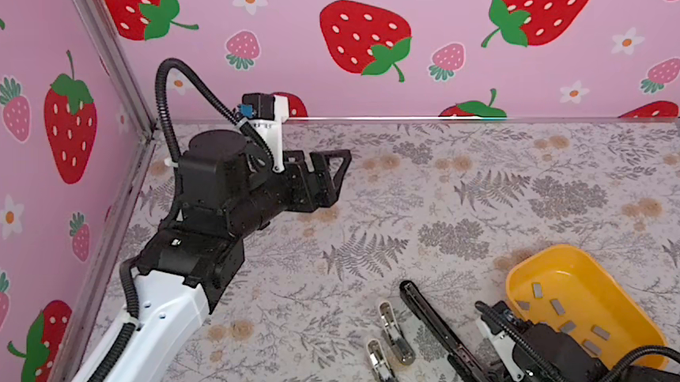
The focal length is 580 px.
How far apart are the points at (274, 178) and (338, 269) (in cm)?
38.6
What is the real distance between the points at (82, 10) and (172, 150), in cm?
62.5
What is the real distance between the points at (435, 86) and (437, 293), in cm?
44.0
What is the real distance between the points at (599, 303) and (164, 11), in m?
0.927
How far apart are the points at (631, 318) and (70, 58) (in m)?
1.025
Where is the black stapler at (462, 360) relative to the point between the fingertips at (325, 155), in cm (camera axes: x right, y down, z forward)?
19.6, 30.9, 11.3
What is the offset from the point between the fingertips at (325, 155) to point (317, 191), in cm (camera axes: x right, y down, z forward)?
0.0, 4.6, -8.0
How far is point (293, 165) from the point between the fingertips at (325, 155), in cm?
11.2
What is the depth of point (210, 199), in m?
0.569
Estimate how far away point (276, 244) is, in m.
1.046
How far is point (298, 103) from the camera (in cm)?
124.0
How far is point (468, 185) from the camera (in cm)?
113.4
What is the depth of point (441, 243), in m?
1.048
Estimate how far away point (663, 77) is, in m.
1.190
